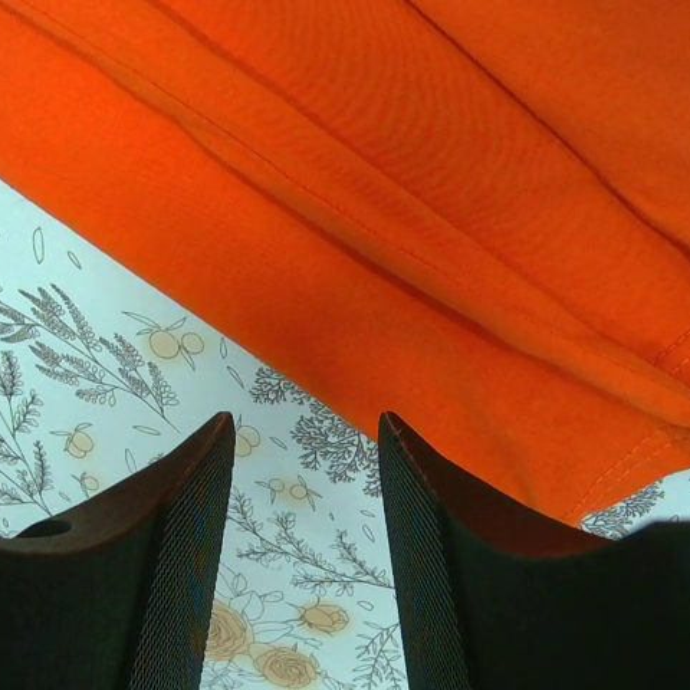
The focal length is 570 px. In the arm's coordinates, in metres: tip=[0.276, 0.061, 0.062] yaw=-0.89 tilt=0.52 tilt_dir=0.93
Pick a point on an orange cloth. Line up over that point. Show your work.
Orange cloth: at (479, 219)
Where the gripper would land: (325, 356)
Offset right in the picture ≈ 0.046 m
Offset up in the picture ≈ 0.048 m
Picture right, in the arm's axes = (cos(yaw), sin(yaw)) = (cos(-0.89), sin(-0.89)) = (0.629, -0.777)
Picture up, in the arm's axes = (-sin(yaw), cos(yaw)) = (0.777, 0.629)
Move = offset right * picture right + offset up * picture up = 0.046 * (0.629, -0.777) + 0.048 * (0.777, 0.629) = (0.066, -0.006) m
New position = tip + move = (0.276, 0.061) + (0.066, -0.006) = (0.342, 0.055) m
Length of the move = sqrt(0.066^2 + (-0.006)^2) = 0.066 m
Lined up before the move (within 0.02 m)? 0.066 >= 0.02, so no
